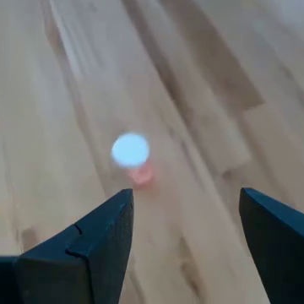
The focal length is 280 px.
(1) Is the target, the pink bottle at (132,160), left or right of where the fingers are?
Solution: Left
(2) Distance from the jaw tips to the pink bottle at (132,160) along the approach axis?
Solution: About 0.088 m
